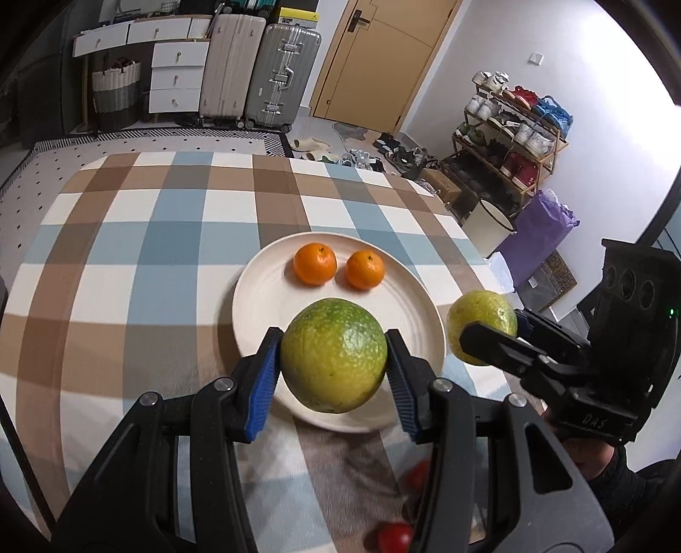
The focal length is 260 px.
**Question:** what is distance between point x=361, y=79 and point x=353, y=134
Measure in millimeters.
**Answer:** 537 millimeters.

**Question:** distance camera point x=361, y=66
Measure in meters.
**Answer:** 1.740 meters.

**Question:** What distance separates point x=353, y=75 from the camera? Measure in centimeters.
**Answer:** 179.7 centimeters.

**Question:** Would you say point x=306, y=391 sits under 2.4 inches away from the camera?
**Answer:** No.

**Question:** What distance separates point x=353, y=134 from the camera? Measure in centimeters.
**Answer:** 202.1 centimeters.

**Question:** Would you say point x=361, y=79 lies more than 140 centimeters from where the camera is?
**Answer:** Yes.

